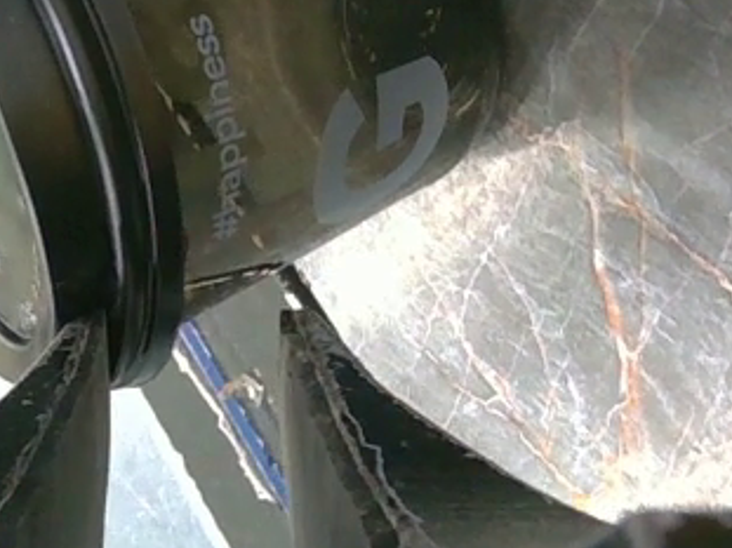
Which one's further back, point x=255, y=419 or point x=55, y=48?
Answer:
Point x=255, y=419.
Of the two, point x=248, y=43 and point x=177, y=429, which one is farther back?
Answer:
Point x=177, y=429.
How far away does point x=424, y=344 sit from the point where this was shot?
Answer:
Approx. 245 millimetres.
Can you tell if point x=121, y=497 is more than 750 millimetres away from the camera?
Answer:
No.
